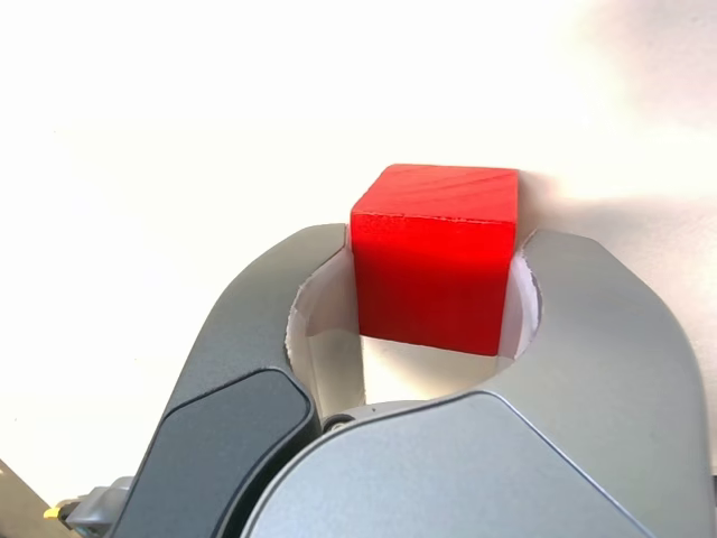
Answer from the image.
the surface at column 75, row 323 range from camera = 24 cm
viewer distance to the surface at column 227, row 179 = 16 cm
depth reading for the surface at column 429, row 36 = 12 cm
camera proximity the surface at column 678, row 140 vs the surface at column 66, row 253 = the surface at column 678, row 140
direct distance the surface at column 227, row 179–the surface at column 75, row 323 = 15 cm
